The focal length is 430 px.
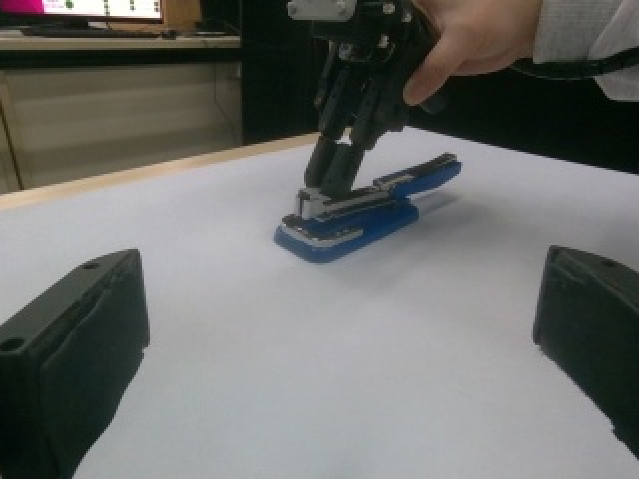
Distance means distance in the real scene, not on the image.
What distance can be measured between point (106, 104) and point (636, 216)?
143.5 cm

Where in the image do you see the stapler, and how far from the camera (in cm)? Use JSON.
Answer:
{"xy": [364, 210], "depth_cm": 35.0}

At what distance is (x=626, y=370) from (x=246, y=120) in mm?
1547

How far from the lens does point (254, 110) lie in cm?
148.1

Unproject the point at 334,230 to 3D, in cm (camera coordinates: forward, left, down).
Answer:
(32.2, -1.1, -0.7)

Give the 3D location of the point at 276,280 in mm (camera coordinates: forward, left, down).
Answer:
(283, 28, 27)

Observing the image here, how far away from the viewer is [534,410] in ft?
0.664

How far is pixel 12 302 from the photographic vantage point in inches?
9.50

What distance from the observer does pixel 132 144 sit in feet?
4.855

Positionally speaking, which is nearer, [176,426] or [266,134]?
[176,426]

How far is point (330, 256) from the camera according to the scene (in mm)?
309

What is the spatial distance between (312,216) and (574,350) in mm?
239

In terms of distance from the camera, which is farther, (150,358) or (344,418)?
(150,358)

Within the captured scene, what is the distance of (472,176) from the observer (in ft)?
1.683

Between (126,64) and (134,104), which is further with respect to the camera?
(134,104)

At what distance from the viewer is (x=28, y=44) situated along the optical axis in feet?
3.647

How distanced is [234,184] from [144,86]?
120.9 cm

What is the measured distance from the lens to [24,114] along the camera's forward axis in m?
1.224
